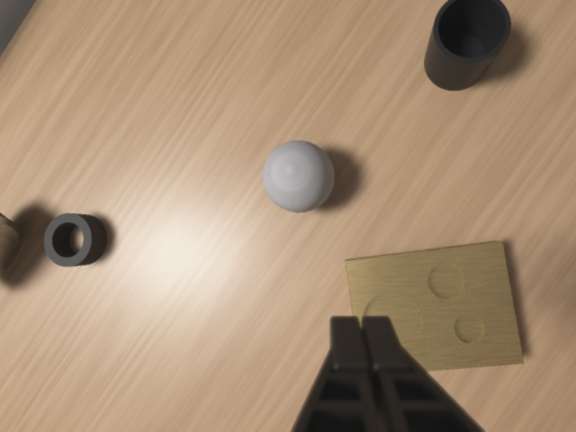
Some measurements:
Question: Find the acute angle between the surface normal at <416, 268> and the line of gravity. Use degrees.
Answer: 0

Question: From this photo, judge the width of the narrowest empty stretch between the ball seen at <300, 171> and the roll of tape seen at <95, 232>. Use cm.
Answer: 16.8

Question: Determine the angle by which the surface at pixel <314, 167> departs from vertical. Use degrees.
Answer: 53

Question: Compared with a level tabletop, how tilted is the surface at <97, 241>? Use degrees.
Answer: 90

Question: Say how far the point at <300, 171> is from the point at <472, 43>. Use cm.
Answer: 18.1

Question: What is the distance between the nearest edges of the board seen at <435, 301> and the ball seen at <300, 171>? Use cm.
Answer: 4.8

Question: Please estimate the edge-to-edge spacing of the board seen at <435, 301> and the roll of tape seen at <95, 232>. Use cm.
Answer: 22.6

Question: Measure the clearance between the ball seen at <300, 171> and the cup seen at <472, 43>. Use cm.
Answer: 10.7

